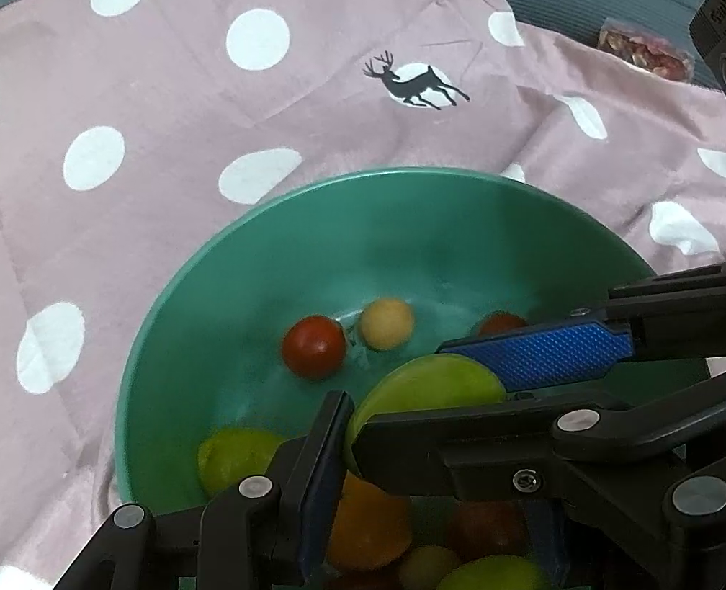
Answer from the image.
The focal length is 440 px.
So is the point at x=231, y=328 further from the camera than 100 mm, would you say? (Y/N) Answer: Y
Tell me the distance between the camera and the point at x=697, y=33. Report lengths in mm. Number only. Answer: 83
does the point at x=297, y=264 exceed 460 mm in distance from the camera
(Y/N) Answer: N
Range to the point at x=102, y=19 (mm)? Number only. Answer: 339
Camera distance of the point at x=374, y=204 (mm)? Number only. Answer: 198
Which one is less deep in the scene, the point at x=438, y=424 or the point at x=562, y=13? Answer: point at x=438, y=424
